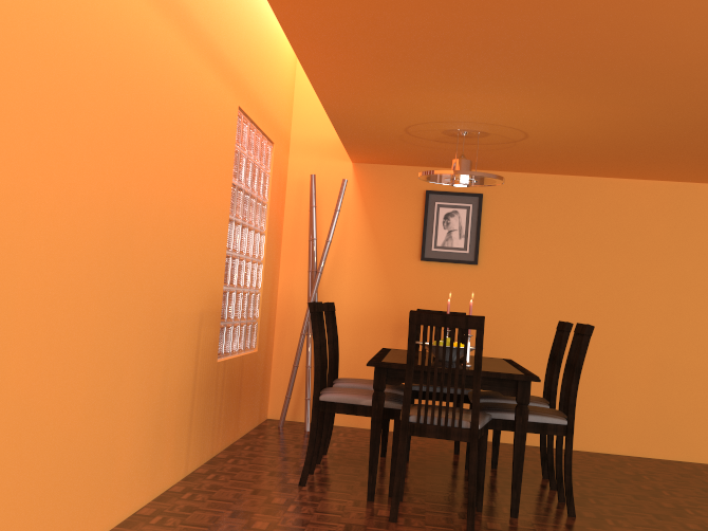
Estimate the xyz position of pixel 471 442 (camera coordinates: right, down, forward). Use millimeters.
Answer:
(438, 662, 3547)

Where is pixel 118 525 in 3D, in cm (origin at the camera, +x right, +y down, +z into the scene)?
(-79, 88, 311)

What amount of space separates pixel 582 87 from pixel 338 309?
2.77m

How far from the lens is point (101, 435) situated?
9.47 feet

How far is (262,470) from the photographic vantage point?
4.33m

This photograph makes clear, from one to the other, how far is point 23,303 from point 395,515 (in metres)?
1.84

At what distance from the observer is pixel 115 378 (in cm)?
298

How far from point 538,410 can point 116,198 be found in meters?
2.09

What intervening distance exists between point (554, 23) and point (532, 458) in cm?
316

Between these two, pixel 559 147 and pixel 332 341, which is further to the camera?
pixel 559 147

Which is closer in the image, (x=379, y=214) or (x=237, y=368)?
(x=237, y=368)

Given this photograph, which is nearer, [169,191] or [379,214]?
[169,191]

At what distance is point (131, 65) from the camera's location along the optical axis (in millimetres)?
2906

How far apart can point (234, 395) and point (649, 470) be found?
7.86 ft

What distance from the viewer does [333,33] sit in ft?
10.4

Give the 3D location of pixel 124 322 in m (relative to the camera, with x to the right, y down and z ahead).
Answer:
(-0.75, 0.19, 3.02)

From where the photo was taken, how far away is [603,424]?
19.5ft

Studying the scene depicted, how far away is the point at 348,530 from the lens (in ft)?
11.0

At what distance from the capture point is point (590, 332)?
4.00 metres

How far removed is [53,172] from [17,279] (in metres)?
0.32

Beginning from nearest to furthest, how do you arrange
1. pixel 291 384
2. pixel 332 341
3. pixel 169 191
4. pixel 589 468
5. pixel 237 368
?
pixel 169 191
pixel 332 341
pixel 237 368
pixel 589 468
pixel 291 384

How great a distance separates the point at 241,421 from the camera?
17.1ft

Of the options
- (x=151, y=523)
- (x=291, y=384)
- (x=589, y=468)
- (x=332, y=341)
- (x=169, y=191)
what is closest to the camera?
(x=151, y=523)
